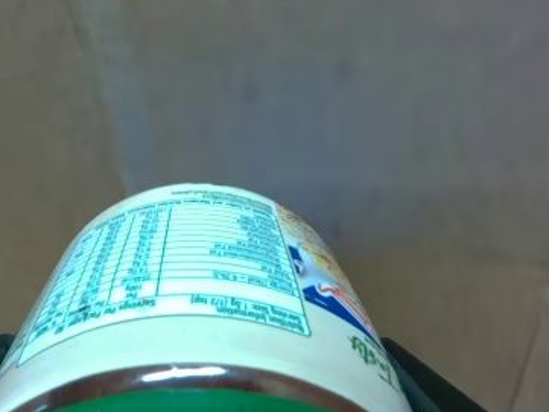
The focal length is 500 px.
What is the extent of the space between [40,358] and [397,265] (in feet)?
0.406

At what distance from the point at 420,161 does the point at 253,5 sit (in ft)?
0.205

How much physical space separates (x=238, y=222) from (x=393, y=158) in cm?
6.7

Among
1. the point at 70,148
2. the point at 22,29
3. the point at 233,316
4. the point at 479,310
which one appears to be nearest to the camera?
the point at 233,316

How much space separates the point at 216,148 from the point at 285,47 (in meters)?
0.037

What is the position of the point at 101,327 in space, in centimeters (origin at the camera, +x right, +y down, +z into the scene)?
(-2.4, 1.7, 6.6)

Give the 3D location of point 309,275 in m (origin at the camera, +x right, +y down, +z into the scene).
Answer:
(0.006, 0.012, 0.085)

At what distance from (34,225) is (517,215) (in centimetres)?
15.9

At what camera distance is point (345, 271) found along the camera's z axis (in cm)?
17.1

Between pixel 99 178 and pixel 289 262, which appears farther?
pixel 99 178

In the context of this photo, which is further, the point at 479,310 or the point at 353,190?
the point at 479,310

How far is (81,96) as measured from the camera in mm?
139

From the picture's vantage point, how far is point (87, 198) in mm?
163

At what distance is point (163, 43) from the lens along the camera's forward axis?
127 mm

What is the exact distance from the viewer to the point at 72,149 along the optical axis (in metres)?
0.151

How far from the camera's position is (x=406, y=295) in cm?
17.5

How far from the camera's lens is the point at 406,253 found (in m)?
0.163

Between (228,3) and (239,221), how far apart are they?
60 mm

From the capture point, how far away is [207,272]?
7.5 centimetres

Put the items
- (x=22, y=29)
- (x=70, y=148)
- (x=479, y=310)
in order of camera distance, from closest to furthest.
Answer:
(x=22, y=29), (x=70, y=148), (x=479, y=310)

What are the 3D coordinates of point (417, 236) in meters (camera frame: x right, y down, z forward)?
(0.043, 0.009, 0.159)

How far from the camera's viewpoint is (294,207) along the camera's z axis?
15.6 cm

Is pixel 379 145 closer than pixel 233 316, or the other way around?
pixel 233 316
